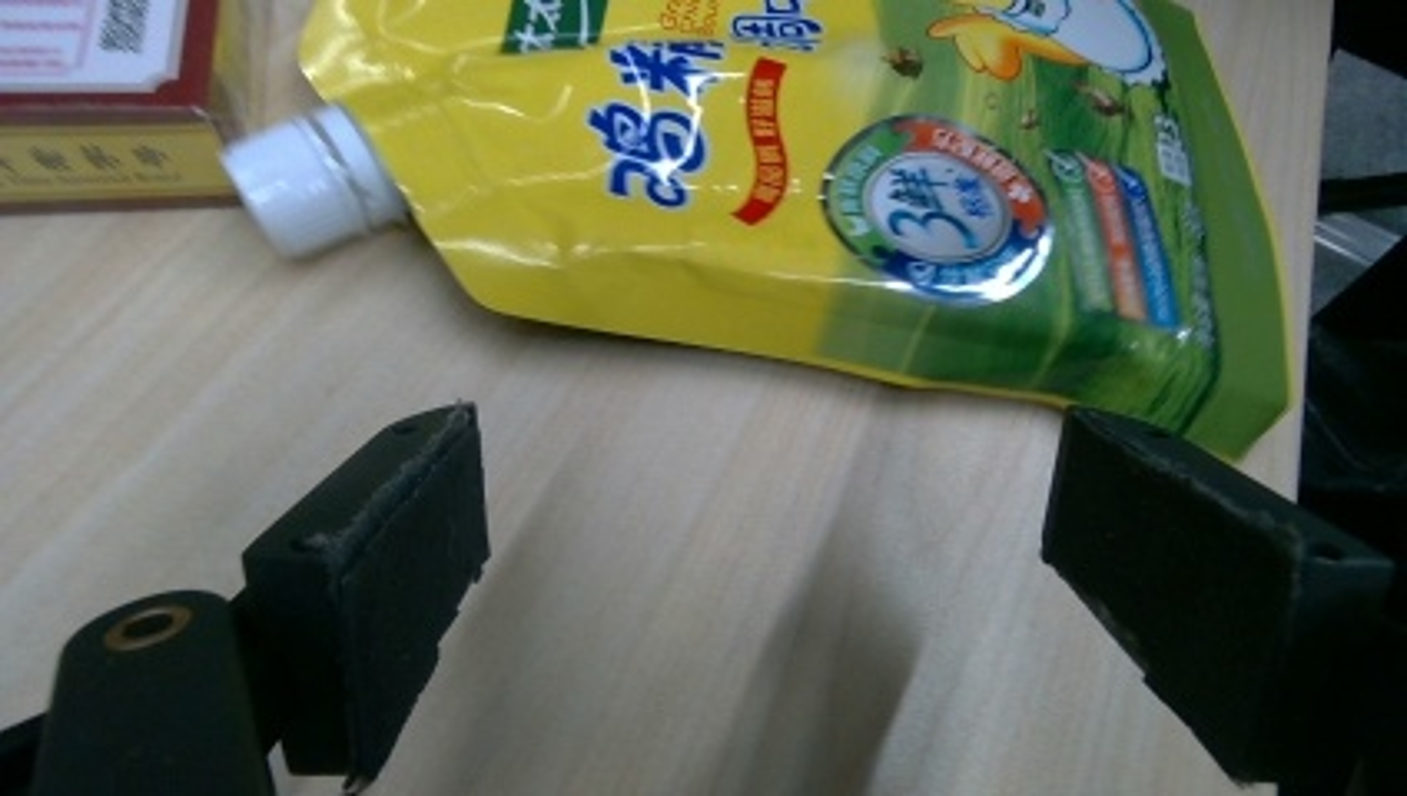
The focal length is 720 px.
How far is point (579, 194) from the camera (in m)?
0.125
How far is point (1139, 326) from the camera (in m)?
0.127
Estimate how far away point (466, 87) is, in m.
0.130
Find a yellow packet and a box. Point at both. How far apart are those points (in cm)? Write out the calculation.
Yellow packet: at (900, 190), depth ≈ 13.0 cm
Box: at (124, 71), depth ≈ 11.2 cm
Difference across the image ≈ 12.8 cm
Depth difference = 13.0 - 11.2 = 1.8 cm
Straight-line distance = sqrt(difference across the image^2 + depth difference^2) = sqrt(12.8^2 + 1.8^2) = 12.9 cm
